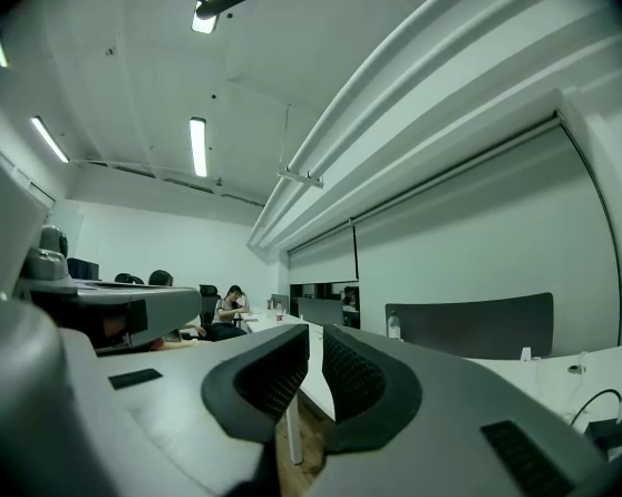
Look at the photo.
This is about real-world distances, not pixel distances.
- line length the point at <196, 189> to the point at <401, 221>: 429 centimetres
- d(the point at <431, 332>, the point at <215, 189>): 441 centimetres
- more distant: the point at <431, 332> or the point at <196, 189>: the point at <196, 189>
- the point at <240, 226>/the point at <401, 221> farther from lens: the point at <240, 226>
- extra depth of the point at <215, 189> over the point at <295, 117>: 169 centimetres
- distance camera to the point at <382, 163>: 110 centimetres
